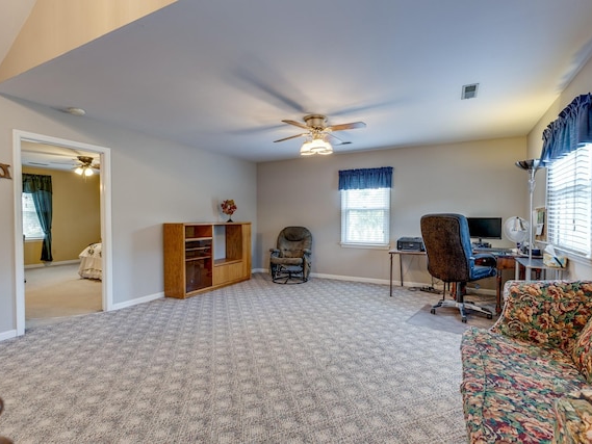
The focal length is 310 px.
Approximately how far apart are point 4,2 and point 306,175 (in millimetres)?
4477

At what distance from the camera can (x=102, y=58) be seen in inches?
92.4

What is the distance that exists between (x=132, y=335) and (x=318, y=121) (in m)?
3.00

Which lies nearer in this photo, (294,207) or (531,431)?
(531,431)

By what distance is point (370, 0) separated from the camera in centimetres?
170

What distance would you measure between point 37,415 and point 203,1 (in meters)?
2.56

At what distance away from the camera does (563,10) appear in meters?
1.77

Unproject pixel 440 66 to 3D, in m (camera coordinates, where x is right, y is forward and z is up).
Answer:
(1.14, 2.42, 1.22)

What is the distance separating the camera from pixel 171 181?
15.8 feet

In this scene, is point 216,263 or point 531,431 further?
point 216,263

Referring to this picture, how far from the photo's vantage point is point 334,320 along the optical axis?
3527mm

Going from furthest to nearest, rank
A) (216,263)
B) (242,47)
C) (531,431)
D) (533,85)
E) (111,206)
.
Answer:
(216,263)
(111,206)
(533,85)
(242,47)
(531,431)

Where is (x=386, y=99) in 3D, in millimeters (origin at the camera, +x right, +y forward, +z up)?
(905, 3089, 1224)

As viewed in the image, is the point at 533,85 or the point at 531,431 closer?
the point at 531,431

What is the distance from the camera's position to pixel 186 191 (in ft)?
16.7

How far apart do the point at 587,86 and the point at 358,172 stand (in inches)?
133

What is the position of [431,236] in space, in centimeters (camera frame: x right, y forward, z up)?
(158, 360, -17)

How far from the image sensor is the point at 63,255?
7.77 m

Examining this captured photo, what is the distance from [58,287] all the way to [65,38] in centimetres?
447

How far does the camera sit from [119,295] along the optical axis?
161 inches

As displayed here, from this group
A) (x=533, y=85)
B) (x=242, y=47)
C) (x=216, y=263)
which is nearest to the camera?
(x=242, y=47)

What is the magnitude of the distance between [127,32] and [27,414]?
7.90 feet

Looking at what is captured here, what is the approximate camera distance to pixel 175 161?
4902 millimetres
